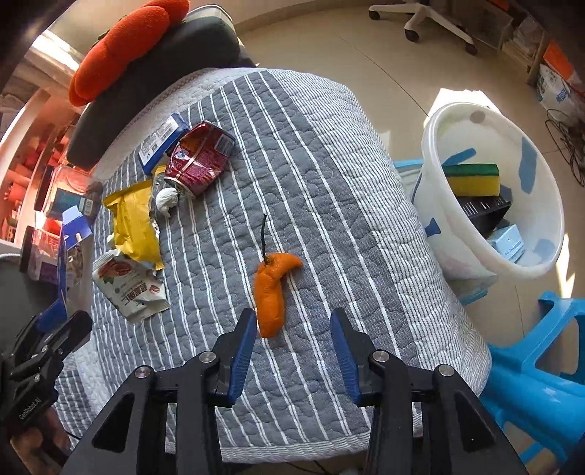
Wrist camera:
(1) How far does the camera sit from the crushed red can at x=199, y=159?
[A] 223 millimeters
[B] 393 millimeters
Solution: A
(2) Of the two, the white trash bucket at x=475, y=256 and the small blue box at x=161, y=142, which is closest to the camera?
[A] the white trash bucket
[B] the small blue box
Solution: A
(3) So how far away from us is the crumpled tissue at x=166, y=200 in this picture?
[A] 909 millimeters
[B] 124 millimeters
[C] 468 millimeters
[D] 241 millimeters
Solution: D
(4) What distance is the surface at x=346, y=259 from the camera at?
[A] 191 millimeters
[B] 88 millimeters
[C] 415 millimeters
Solution: A
(5) Distance from the surface at x=188, y=90 to the yellow wrapper at x=133, y=223?
[A] 63 millimeters
[B] 133 millimeters
[C] 30 millimeters
[D] 282 millimeters
Solution: D
(6) Camera-wise, the yellow wrapper at x=133, y=223 or the orange peel at x=272, y=288, which is closer?
[A] the orange peel
[B] the yellow wrapper
Solution: A
(7) The white snack wrapper at x=127, y=288 vs the yellow-green sponge at x=471, y=179: is the first one nearer the camera?
[A] Yes
[B] No
Solution: B
(8) The surface at x=316, y=375 is less than 84 millimeters from camera, true?
[A] Yes
[B] No
Solution: B
